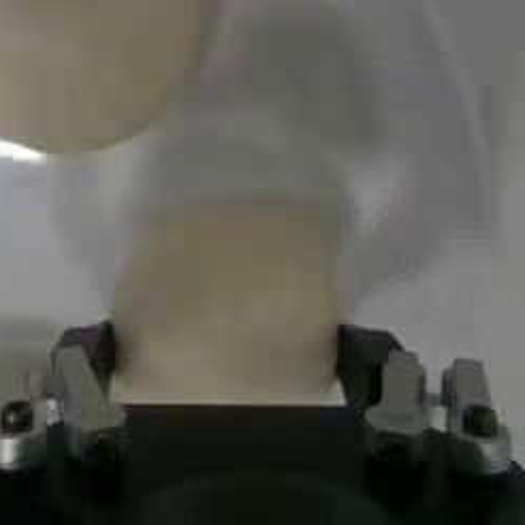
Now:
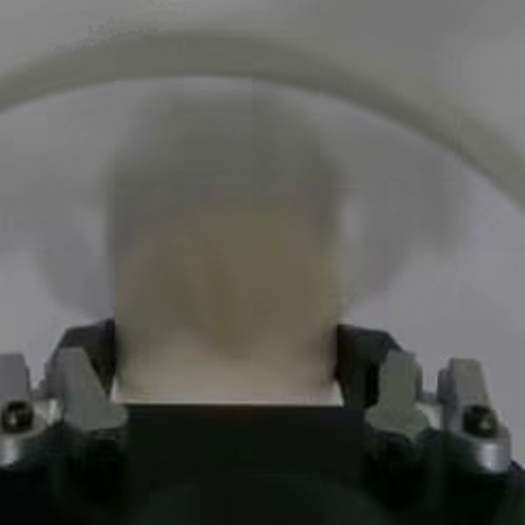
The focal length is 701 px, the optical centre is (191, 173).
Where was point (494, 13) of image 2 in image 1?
out of view
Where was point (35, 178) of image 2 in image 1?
out of view
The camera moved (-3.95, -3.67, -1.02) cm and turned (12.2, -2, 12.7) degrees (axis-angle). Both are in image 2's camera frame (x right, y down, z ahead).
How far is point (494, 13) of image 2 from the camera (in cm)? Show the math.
Match in image 1: out of view, so can't triangulate
Depth by eye ≈ 25.5 cm
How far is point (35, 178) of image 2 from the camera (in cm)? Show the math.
Match in image 1: out of view, so can't triangulate
Depth by eye ≈ 22.7 cm
